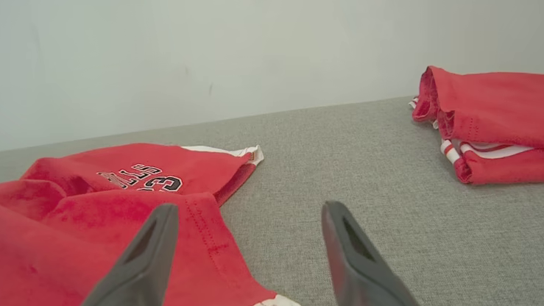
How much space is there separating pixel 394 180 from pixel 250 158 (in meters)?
0.126

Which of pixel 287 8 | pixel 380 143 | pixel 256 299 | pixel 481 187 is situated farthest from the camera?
pixel 287 8

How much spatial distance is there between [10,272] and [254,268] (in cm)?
14.4

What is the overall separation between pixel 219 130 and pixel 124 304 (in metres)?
0.378

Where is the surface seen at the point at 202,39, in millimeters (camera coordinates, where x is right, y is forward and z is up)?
(-112, 612, 183)

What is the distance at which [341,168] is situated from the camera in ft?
1.029

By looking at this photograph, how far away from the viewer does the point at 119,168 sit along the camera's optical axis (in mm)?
318

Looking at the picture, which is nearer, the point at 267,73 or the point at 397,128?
the point at 397,128

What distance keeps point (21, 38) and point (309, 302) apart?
66.8 cm

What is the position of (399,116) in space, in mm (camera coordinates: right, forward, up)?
(140, 408, 39)

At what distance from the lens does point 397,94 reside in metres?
0.638

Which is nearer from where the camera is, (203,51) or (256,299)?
(256,299)

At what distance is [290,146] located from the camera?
369mm

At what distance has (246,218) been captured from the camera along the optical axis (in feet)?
0.877

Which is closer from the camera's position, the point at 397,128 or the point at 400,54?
the point at 397,128

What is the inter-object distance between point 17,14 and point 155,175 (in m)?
0.490

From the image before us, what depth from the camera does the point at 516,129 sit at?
0.282m

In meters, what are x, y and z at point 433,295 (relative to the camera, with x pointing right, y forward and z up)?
(0.090, 0.192, -0.079)

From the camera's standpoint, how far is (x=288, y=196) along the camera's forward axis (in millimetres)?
286

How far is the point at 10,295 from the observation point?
18.8cm

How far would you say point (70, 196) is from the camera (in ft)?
0.840

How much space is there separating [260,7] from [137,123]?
0.297m

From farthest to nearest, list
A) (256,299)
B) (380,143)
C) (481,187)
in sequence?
1. (380,143)
2. (481,187)
3. (256,299)
